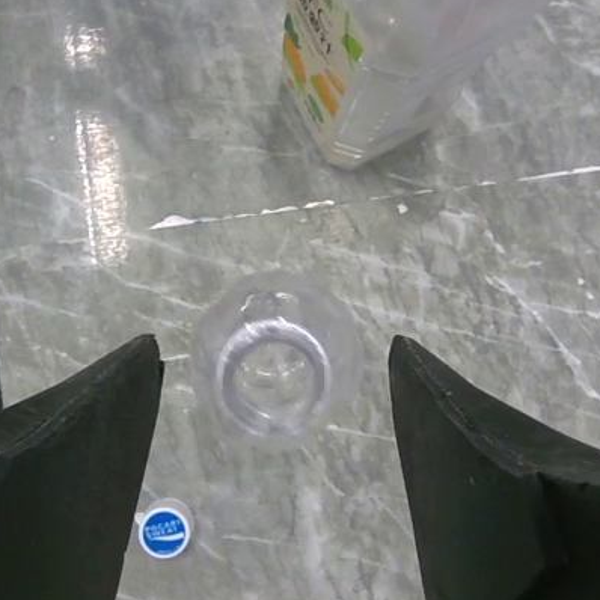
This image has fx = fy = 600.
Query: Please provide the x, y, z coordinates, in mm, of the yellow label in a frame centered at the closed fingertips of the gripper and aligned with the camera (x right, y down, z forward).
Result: (18, -115, 97)
